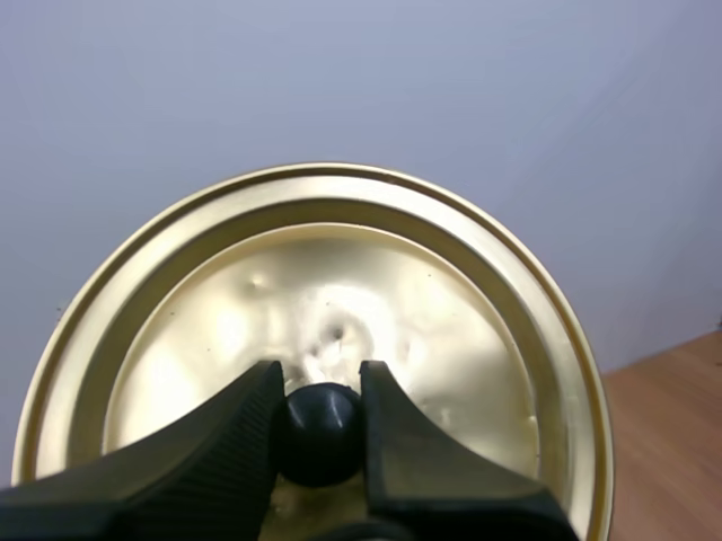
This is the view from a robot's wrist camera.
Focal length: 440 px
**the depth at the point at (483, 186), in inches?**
About 17.3 in.

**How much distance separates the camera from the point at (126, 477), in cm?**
About 6.1 cm.

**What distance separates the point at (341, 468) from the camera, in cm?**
About 10.9 cm.

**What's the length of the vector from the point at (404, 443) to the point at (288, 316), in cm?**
About 8.5 cm.

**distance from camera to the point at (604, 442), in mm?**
About 136 mm.

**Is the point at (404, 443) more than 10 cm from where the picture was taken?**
No.

